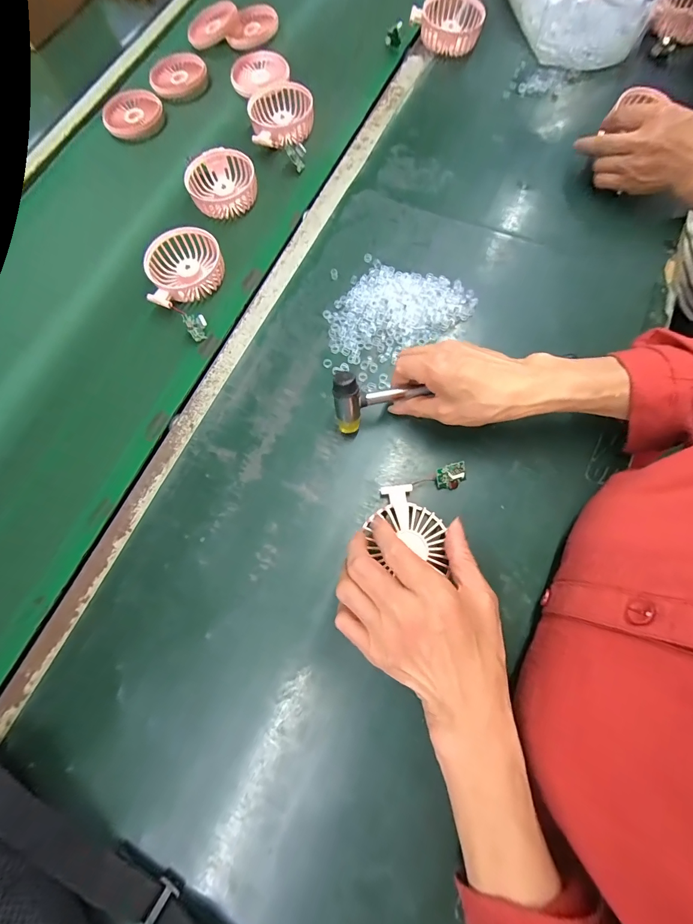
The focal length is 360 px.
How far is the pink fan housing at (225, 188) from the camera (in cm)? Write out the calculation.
Endpoints: (184, 183), (257, 183)
True size ≈ 9.8 cm
Size in the image = 257 − 184 = 73 px
Distance = focal length × true size ÷ size in the image = 360 × 9.8 ÷ 73 = 48.3 cm
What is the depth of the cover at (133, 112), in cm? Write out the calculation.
Endpoints: (101, 116), (164, 116)
True size ≈ 9.4 cm
Size in the image = 164 − 101 = 63 px
Distance = focal length × true size ÷ size in the image = 360 × 9.4 ÷ 63 = 53.7 cm
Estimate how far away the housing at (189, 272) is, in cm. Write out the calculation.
Endpoints: (143, 267), (225, 267)
True size ≈ 10.2 cm
Size in the image = 225 − 143 = 82 px
Distance = focal length × true size ÷ size in the image = 360 × 10.2 ÷ 82 = 44.8 cm
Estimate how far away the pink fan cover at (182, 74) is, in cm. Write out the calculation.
Endpoints: (148, 77), (208, 77)
True size ≈ 9.3 cm
Size in the image = 208 − 148 = 60 px
Distance = focal length × true size ÷ size in the image = 360 × 9.3 ÷ 60 = 55.8 cm
